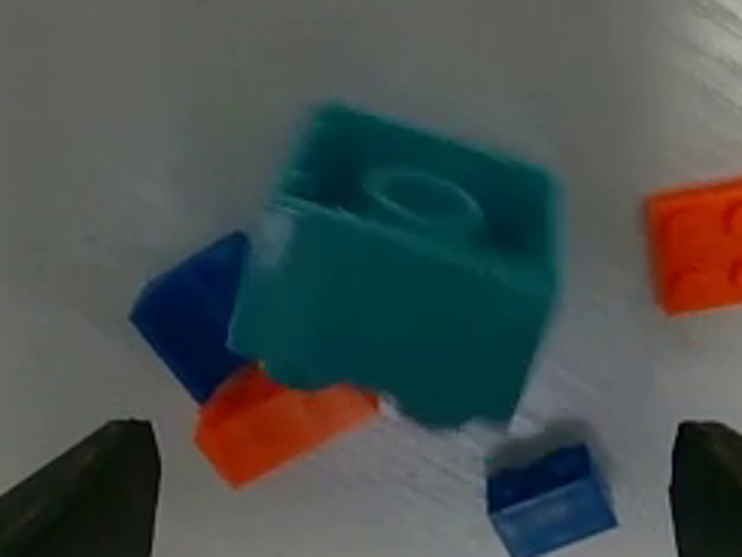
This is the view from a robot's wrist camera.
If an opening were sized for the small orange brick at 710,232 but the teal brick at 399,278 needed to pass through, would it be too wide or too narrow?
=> Too narrow.
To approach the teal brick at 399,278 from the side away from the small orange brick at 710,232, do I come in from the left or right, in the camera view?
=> Left.
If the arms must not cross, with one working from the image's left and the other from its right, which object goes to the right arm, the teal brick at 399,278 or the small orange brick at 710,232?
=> The small orange brick.
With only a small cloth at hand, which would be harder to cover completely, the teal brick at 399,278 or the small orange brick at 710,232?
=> The teal brick.
